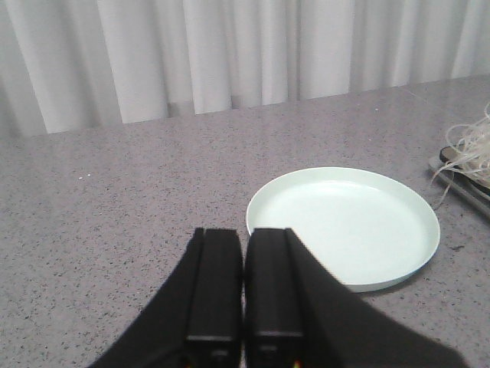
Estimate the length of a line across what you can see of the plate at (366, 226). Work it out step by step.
True span: about 17.9 cm
Edge pixels: (274, 179), (424, 263)
Apparent span = sqrt((424 - 274)^2 + (263 - 179)^2) = 172 px
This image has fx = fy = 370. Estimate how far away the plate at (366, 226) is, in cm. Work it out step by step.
Distance from the camera = focal length * true span / apparent span = 370 * 17.9 / 172 = 38.5 cm
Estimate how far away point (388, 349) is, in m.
0.063
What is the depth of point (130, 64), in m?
0.639
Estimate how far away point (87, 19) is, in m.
0.621
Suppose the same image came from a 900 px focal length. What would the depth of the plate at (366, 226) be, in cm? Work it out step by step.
Distance from the camera = focal length * true span / apparent span = 900 * 17.9 / 172 = 93.7 cm
